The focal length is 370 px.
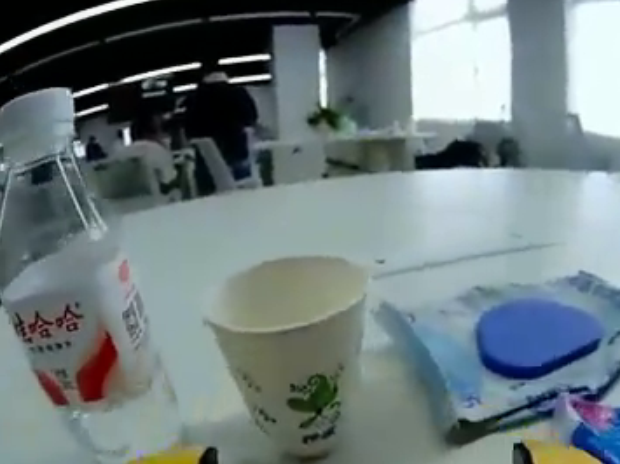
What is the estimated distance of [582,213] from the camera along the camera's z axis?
53.5 centimetres

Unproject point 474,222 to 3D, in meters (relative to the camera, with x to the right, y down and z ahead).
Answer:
(0.235, -0.019, 0.499)

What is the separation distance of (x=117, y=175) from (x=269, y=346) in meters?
2.448

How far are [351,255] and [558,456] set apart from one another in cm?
33.9

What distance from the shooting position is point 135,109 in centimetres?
277.1

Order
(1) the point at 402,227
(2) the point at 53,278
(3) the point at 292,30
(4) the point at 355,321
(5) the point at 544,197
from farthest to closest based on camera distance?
(3) the point at 292,30
(5) the point at 544,197
(1) the point at 402,227
(4) the point at 355,321
(2) the point at 53,278

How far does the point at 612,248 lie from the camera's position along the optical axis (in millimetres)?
372

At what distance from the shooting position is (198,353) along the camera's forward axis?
251 millimetres

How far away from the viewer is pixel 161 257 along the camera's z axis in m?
0.472

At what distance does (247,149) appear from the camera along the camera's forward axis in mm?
2416

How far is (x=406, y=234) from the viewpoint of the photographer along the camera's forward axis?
0.465m

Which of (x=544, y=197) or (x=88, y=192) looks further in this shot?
(x=544, y=197)

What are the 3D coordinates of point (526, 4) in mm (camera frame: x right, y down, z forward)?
(1695, -2030, 2297)

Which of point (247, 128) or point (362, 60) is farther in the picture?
point (362, 60)

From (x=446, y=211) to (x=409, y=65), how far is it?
433.7cm

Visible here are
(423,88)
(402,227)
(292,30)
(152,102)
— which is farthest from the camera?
(292,30)

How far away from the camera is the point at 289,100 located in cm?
547.1

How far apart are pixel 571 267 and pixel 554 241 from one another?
3.67 inches

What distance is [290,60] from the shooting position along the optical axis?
536.6cm

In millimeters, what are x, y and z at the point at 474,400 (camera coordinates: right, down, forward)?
(84, 85, 162)

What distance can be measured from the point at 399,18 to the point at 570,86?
2821mm

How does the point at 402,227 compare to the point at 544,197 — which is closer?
the point at 402,227

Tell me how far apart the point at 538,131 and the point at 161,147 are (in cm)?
283.8
